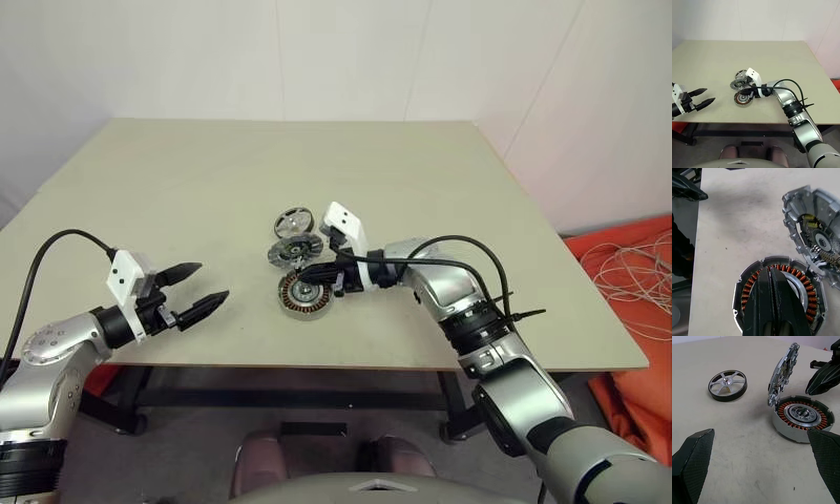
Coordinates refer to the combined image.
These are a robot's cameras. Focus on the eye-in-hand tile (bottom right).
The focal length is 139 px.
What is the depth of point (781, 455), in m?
0.180
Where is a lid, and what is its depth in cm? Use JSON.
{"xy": [784, 374], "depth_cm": 17.7}
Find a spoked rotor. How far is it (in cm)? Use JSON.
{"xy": [728, 386], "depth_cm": 26.7}
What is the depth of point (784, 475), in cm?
15.9
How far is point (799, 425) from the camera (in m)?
0.185
